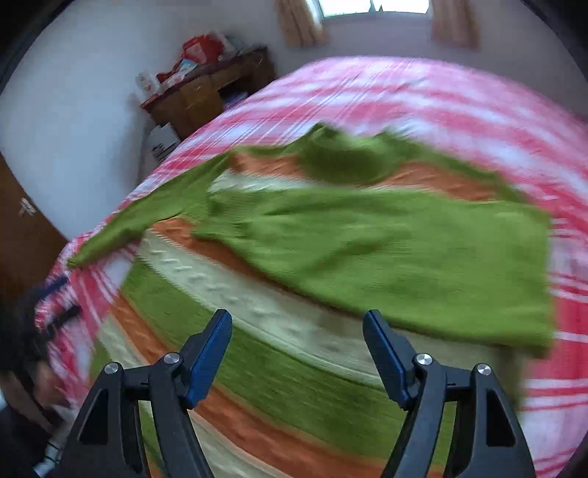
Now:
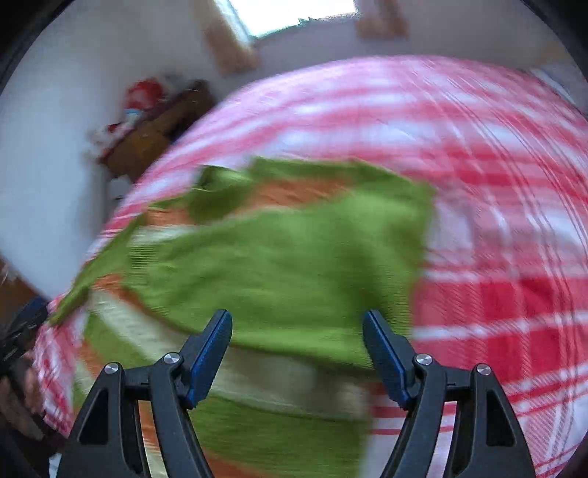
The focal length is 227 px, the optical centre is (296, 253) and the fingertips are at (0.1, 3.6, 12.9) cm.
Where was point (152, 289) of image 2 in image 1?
[257, 244]
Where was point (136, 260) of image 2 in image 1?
[221, 207]
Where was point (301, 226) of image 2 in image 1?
[461, 215]
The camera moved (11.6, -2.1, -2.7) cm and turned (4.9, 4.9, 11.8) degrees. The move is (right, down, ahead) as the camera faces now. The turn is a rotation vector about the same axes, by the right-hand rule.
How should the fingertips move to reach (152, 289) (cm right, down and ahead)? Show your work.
Match in image 1: (257, 244)
Lens distortion: too large to triangulate
Depth ≈ 20.9 cm
Right of the camera ≈ -15.7 cm
Down from the camera ≈ 4.0 cm
From the fingertips = (right, down, depth) − fingertips = (-15.7, 4.0, 20.9) − (0.1, 3.6, 12.9) = (-15.8, 0.4, 8.0) cm
Between the fingers? no
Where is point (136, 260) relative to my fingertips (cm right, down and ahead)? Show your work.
Match in image 1: (221, 207)
Lens distortion: too large to triangulate
Depth ≈ 25.9 cm
Right of the camera ≈ -22.4 cm
Down from the camera ≈ 1.0 cm
From the fingertips = (right, down, depth) − fingertips = (-22.4, 1.0, 25.9) − (0.1, 3.6, 12.9) = (-22.5, -2.6, 13.0) cm
Between the fingers? no
